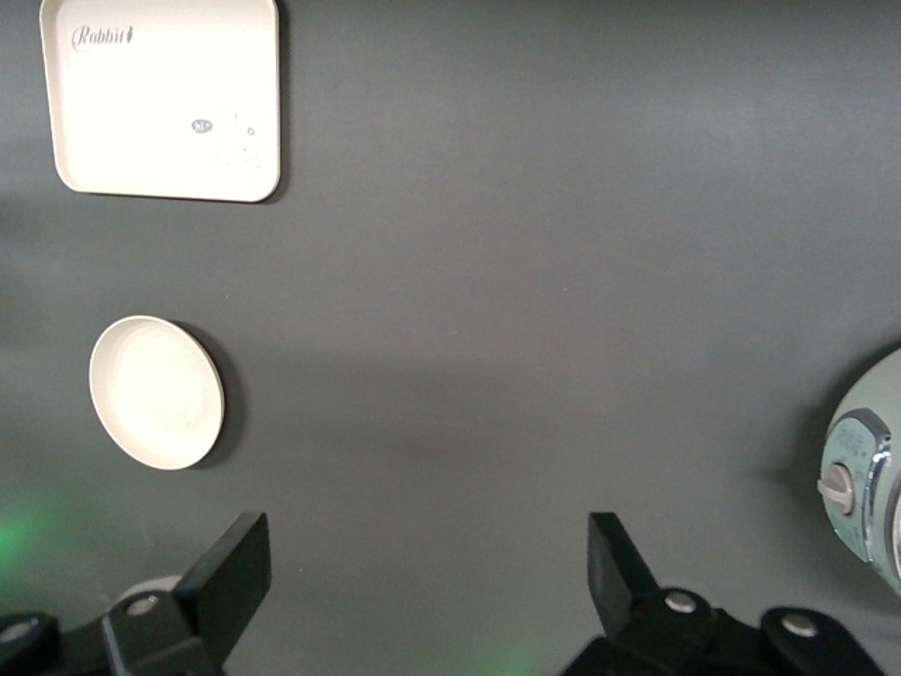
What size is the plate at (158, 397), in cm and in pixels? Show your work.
Actual size ≈ 19.7 cm
Edges: (156, 318), (156, 468)
Size in the image = 468 - 318 = 150 px
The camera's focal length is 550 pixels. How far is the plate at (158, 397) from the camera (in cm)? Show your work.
Distance = focal length * actual size / size in the image = 550 * 19.7 / 150 = 72.2 cm
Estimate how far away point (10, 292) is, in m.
0.730
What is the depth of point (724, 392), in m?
0.528
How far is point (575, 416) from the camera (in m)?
0.569
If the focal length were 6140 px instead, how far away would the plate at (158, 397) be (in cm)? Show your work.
Distance = focal length * actual size / size in the image = 6140 * 19.7 / 150 = 806.4 cm
